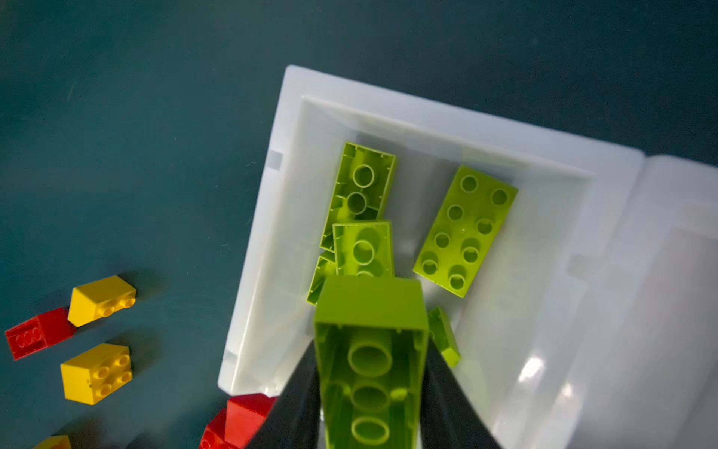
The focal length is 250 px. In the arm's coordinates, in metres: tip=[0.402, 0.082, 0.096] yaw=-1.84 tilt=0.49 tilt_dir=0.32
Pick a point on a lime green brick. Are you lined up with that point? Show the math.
Lime green brick: pixel (362, 239)
Where the gripper would land: (357, 350)
Gap right in the image: about -0.008 m
Gap up in the image: about 0.033 m
Image right, in the arm's axes = (cos(yaw), sin(yaw)) = (cos(-1.84), sin(-1.84)) = (-0.266, -0.964)
Image up, in the arm's axes = (-sin(yaw), cos(yaw)) = (0.964, -0.266)
Move = gap right * image right + gap up * image up = -0.008 * (-0.266, -0.964) + 0.033 * (0.964, -0.266) = (0.034, -0.001) m
New position = tip + move = (0.402, 0.082) + (0.034, -0.001) = (0.436, 0.081) m
Distance to move = sqrt(0.034^2 + (-0.001)^2) = 0.034 m
Lined up (within 0.02 m)? 0.034 >= 0.02, so no
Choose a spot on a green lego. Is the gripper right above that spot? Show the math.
Green lego: pixel (370, 317)
Where the gripper would land: (357, 350)
Gap right in the image: about 0.010 m
Gap up in the image: about 0.024 m
Image right, in the arm's axes = (cos(yaw), sin(yaw)) = (cos(-1.84), sin(-1.84)) = (-0.266, -0.964)
Image up, in the arm's axes = (-sin(yaw), cos(yaw)) = (0.964, -0.266)
Move = gap right * image right + gap up * image up = 0.010 * (-0.266, -0.964) + 0.024 * (0.964, -0.266) = (0.020, -0.016) m
New position = tip + move = (0.402, 0.082) + (0.020, -0.016) = (0.422, 0.066) m
Distance to move = sqrt(0.020^2 + (-0.016)^2) = 0.026 m
Lined up (within 0.02 m)? 0.026 >= 0.02, so no
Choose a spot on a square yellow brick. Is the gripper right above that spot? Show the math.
Square yellow brick: pixel (95, 373)
Where the gripper would land: (357, 350)
Gap right in the image: about -0.256 m
Gap up in the image: about -0.095 m
Image right, in the arm's axes = (cos(yaw), sin(yaw)) = (cos(-1.84), sin(-1.84)) = (-0.266, -0.964)
Image up, in the arm's axes = (-sin(yaw), cos(yaw)) = (0.964, -0.266)
Move = gap right * image right + gap up * image up = -0.256 * (-0.266, -0.964) + (-0.095) * (0.964, -0.266) = (-0.023, 0.272) m
New position = tip + move = (0.402, 0.082) + (-0.023, 0.272) = (0.379, 0.354) m
Distance to move = sqrt((-0.023)^2 + 0.272^2) = 0.273 m
Lined up (within 0.02 m)? 0.273 >= 0.02, so no
